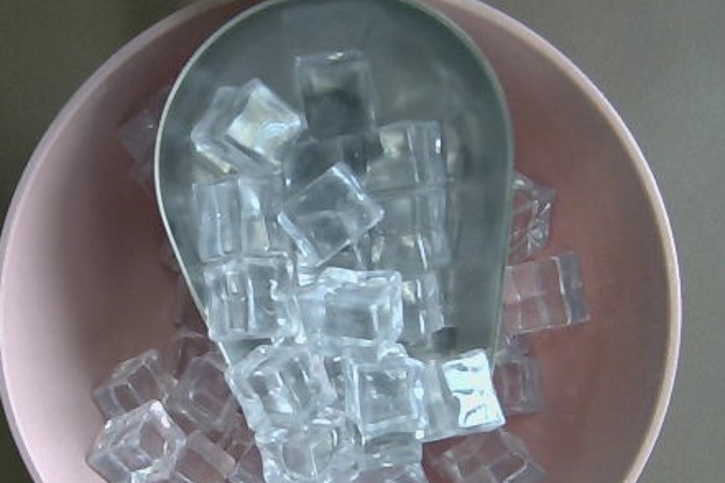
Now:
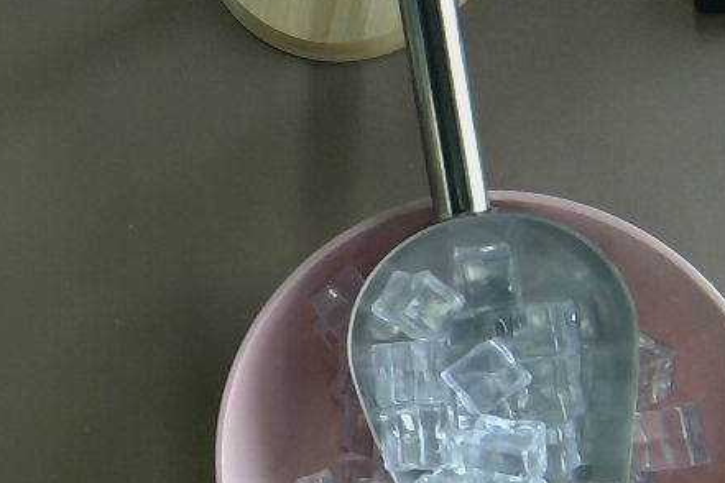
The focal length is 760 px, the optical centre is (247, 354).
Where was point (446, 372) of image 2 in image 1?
[282, 214]
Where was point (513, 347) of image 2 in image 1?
[365, 182]
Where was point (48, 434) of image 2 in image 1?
out of view
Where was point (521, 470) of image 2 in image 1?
[370, 330]
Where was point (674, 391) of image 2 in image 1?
[552, 239]
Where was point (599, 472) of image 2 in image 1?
[464, 335]
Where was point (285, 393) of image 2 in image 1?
[96, 256]
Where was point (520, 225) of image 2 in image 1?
[371, 13]
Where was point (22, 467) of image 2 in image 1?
out of view
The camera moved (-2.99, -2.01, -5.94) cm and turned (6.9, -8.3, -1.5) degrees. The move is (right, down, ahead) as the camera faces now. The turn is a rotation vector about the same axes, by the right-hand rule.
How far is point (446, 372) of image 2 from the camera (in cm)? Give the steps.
Same point in image 1: (282, 214)
Lens distortion: small
Corrected for the turn = (282, 214) rotated by (-6.9, 8.3, 1.5) degrees = (395, 308)
Parallax in y = 308 - 372 = -64 px
Pixels from centre = 308 - 354 = -46 px
Depth = (focal length * move down - pixels from centre * move ahead) / parallax = (760 * (-2.01) - (-46) * (-5.94)) / (-64) = (-1527.6 - 273.24) / (-64) = -1800.84 / (-64) = 28.1 cm
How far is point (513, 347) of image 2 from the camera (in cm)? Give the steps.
Same point in image 1: (365, 182)
Lens distortion: small
Corrected for the turn = (365, 182) rotated by (-6.9, 8.3, 1.5) degrees = (481, 277)
Parallax in y = 277 - 347 = -70 px
Pixels from centre = 277 - 354 = -77 px
Depth = (focal length * move down - pixels from centre * move ahead) / parallax = (760 * (-2.01) - (-77) * (-5.94)) / (-70) = (-1527.6 - 457.38) / (-70) = -1984.98 / (-70) = 28.4 cm
